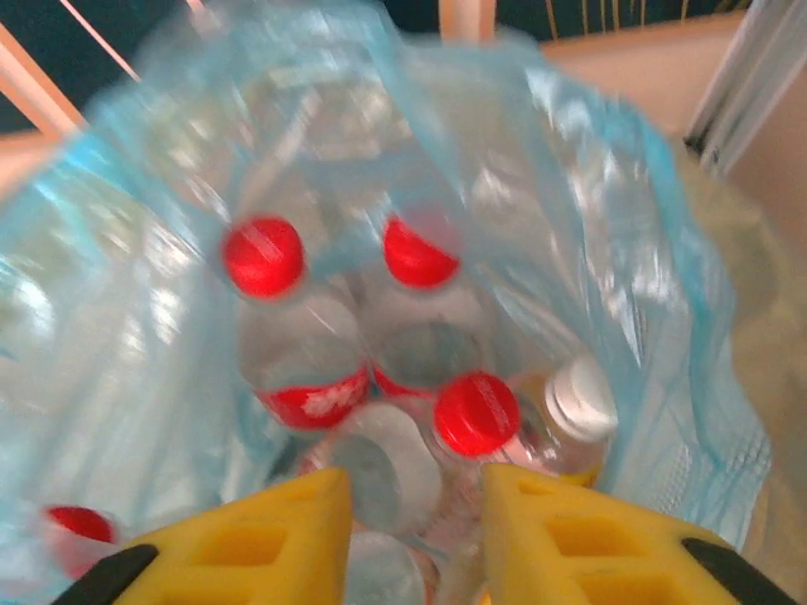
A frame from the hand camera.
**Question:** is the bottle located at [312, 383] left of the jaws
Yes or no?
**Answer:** yes

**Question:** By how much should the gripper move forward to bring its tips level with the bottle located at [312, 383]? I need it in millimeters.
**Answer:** 129 millimeters

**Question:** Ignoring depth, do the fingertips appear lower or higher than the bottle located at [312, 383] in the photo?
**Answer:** lower

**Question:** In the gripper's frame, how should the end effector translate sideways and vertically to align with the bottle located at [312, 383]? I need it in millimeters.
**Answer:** 46 millimeters to the left and 66 millimeters down

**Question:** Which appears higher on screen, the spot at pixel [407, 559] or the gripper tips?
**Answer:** the gripper tips

